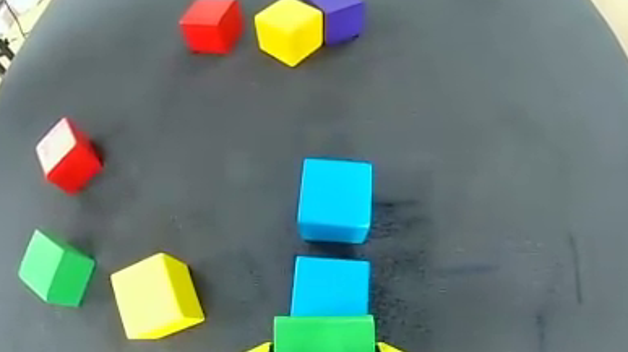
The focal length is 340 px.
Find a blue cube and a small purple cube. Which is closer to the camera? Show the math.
Blue cube: at (335, 210), depth: about 14.3 cm
Small purple cube: at (338, 0), depth: about 18.5 cm
Compare the depths: 14.3 < 18.5
Closer to the camera: blue cube
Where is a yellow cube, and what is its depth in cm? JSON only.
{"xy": [288, 25], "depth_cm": 17.6}
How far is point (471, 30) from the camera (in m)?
0.222
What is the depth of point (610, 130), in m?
0.202
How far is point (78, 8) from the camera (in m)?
0.234
